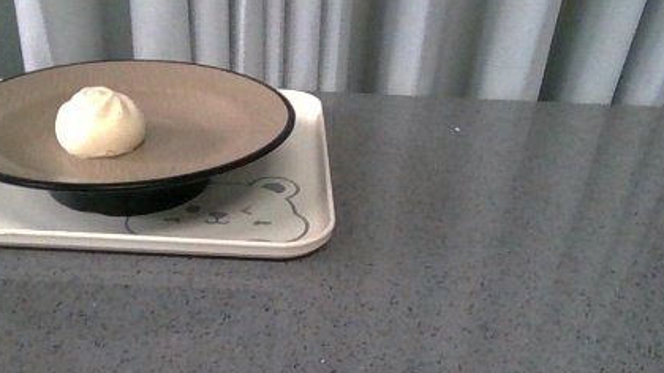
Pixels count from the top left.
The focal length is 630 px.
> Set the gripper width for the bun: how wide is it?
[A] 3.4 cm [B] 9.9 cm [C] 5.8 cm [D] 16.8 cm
[C]
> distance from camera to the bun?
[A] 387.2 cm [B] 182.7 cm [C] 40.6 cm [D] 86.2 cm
[C]
